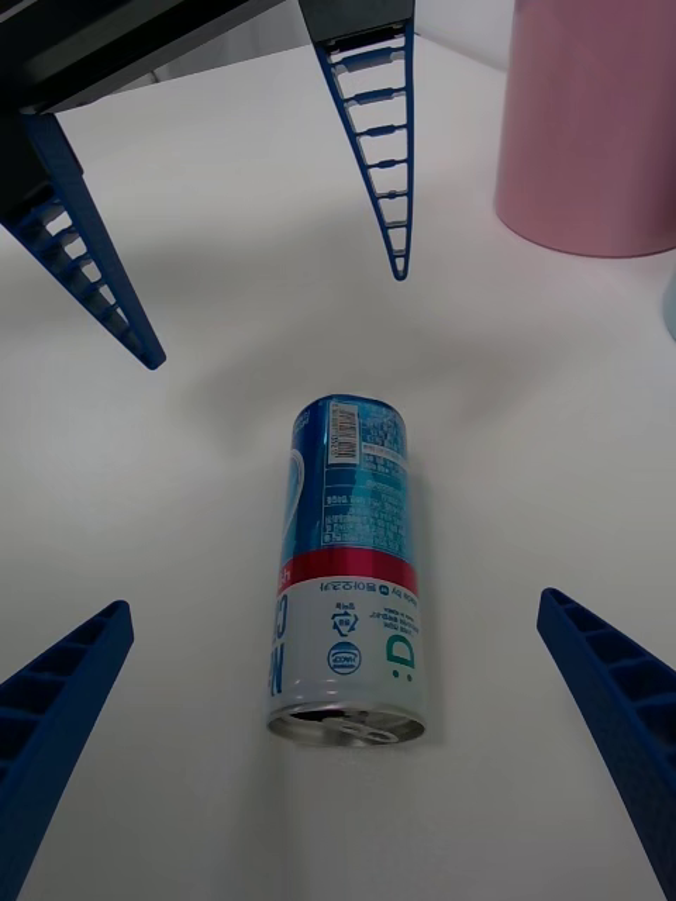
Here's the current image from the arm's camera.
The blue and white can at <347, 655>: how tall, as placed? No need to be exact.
~51 mm

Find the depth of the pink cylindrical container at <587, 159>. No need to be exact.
~332 mm

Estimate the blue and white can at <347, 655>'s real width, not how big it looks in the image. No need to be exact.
~48 mm

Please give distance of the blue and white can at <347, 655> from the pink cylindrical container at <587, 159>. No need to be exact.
~327 mm

